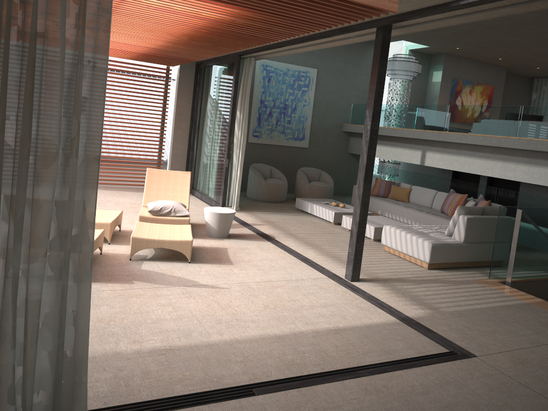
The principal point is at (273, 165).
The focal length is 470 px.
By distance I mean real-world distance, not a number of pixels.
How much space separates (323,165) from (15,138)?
1097 cm

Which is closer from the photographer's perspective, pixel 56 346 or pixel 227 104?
pixel 56 346

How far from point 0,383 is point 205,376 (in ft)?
4.38

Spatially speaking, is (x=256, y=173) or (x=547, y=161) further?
(x=256, y=173)

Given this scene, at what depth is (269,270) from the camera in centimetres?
562

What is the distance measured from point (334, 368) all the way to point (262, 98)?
8.81 meters

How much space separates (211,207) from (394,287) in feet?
9.70

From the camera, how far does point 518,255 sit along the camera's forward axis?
648 centimetres

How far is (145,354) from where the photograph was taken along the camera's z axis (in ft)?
11.0

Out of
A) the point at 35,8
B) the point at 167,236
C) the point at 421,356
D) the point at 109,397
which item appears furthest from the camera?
the point at 167,236

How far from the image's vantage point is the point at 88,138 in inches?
86.9

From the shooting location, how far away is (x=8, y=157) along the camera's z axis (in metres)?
2.17

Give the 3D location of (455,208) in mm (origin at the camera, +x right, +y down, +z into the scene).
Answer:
(3291, 775, 8593)

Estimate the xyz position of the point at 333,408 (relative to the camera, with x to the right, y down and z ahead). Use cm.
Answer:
(36, 149, 291)

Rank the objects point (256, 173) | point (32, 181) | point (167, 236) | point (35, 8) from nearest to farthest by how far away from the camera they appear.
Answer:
point (35, 8), point (32, 181), point (167, 236), point (256, 173)

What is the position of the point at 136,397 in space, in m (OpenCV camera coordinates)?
(-0.82, 1.39, 2.83)

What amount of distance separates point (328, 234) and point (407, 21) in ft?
12.9

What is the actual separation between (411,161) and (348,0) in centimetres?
756

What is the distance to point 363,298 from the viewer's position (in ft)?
16.4

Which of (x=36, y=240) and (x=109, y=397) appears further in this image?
(x=109, y=397)

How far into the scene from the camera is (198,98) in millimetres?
10759

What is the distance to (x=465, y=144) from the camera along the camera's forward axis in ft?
31.2

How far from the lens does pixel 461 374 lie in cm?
353
